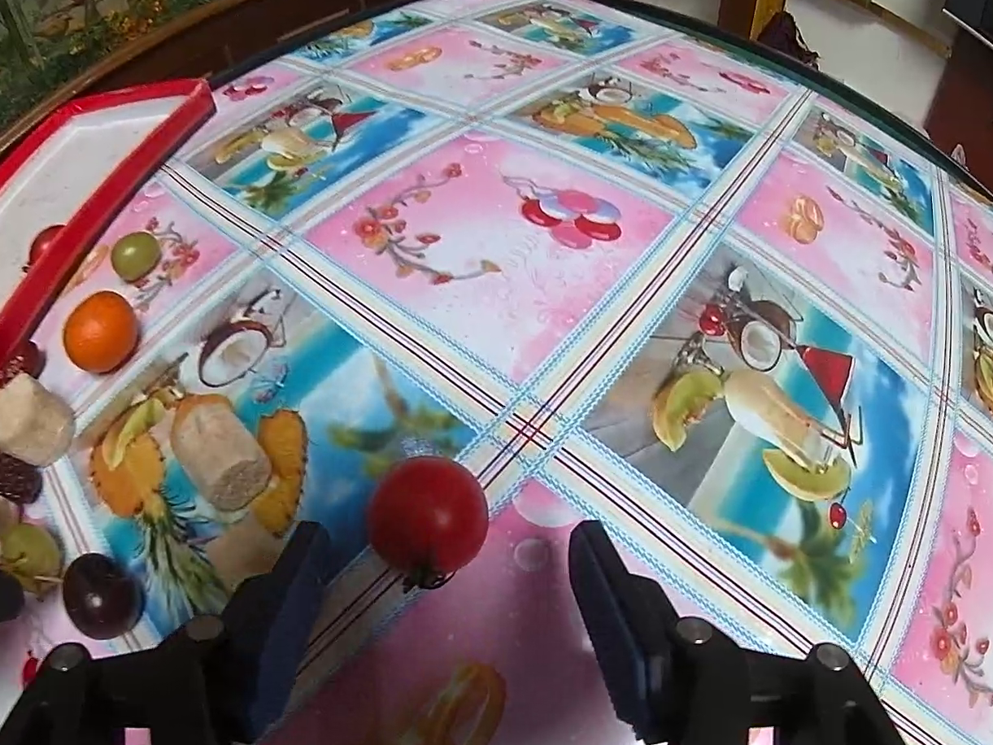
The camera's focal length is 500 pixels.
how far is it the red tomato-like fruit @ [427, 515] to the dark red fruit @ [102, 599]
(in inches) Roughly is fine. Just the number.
4

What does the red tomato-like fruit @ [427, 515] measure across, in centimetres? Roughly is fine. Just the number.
3

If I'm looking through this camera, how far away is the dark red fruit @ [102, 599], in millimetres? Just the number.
116

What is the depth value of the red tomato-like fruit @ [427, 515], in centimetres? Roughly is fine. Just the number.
12

